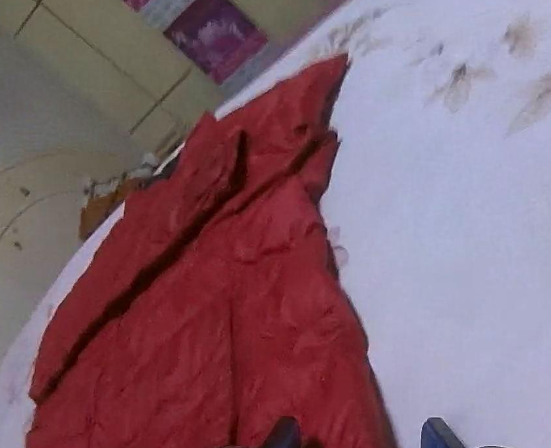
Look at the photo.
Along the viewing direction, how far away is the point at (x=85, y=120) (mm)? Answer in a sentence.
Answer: From the viewpoint of this photo, the point at (x=85, y=120) is 2560 millimetres away.
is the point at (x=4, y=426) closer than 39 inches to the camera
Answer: yes
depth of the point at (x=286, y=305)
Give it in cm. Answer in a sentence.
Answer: In this image, the depth of the point at (x=286, y=305) is roughly 25.8 centimetres.
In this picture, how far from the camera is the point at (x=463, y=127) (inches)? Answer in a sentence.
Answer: In camera coordinates, the point at (x=463, y=127) has a depth of 11.0 inches.
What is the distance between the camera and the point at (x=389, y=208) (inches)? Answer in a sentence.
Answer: The point at (x=389, y=208) appears at a camera distance of 11.2 inches.
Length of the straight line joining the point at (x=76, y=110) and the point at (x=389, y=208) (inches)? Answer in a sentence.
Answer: The distance separating the point at (x=76, y=110) and the point at (x=389, y=208) is roughly 103.6 inches.
